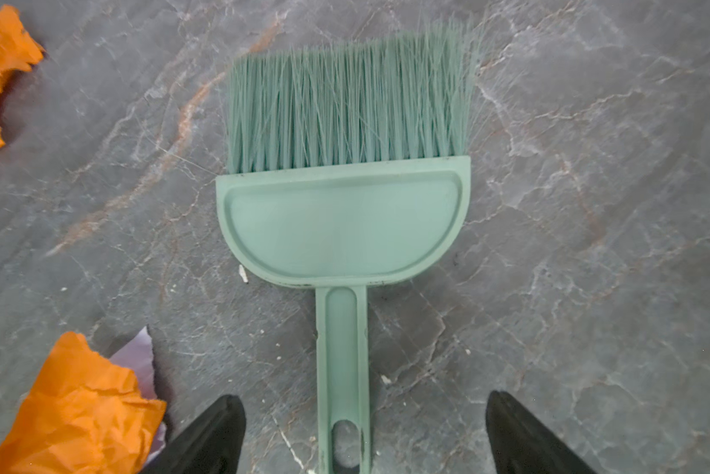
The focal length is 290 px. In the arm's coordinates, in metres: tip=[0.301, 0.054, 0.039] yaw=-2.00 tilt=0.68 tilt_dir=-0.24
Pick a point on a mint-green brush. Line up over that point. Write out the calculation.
Mint-green brush: at (344, 220)
Going straight down, the gripper lands at: (372, 382)
Error right in the image ≈ -0.012 m
Error up in the image ≈ 0.068 m
Image right, in the arm's axes = (cos(yaw), sin(yaw)) = (cos(-2.00), sin(-2.00)) = (-0.416, -0.909)
Image up, in the arm's axes = (-sin(yaw), cos(yaw)) = (0.909, -0.416)
Move = error right * image right + error up * image up = -0.012 * (-0.416, -0.909) + 0.068 * (0.909, -0.416) = (0.067, -0.017) m
New position = tip + move = (0.301, 0.054) + (0.067, -0.017) = (0.368, 0.037) m
Distance to move = sqrt(0.067^2 + (-0.017)^2) = 0.069 m
Lined up before moving (within 0.02 m)? 0.069 >= 0.02, so no
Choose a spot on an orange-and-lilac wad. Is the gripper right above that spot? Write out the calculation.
Orange-and-lilac wad: at (75, 415)
Going straight down, the gripper lands at: (372, 382)
Error right in the image ≈ -0.126 m
Error up in the image ≈ -0.011 m
Image right, in the arm's axes = (cos(yaw), sin(yaw)) = (cos(-2.00), sin(-2.00)) = (-0.416, -0.909)
Image up, in the arm's axes = (-sin(yaw), cos(yaw)) = (0.909, -0.416)
Move = error right * image right + error up * image up = -0.126 * (-0.416, -0.909) + (-0.011) * (0.909, -0.416) = (0.042, 0.119) m
New position = tip + move = (0.301, 0.054) + (0.042, 0.119) = (0.343, 0.173) m
Distance to move = sqrt(0.042^2 + 0.119^2) = 0.126 m
Lined up (within 0.02 m)? 0.126 >= 0.02, so no
